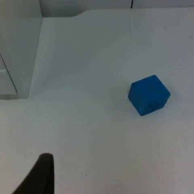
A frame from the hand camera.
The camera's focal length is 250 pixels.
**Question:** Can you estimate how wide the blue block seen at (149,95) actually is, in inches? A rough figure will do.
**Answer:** approx. 3 in

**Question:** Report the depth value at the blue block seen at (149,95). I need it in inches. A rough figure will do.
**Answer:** approx. 17 in

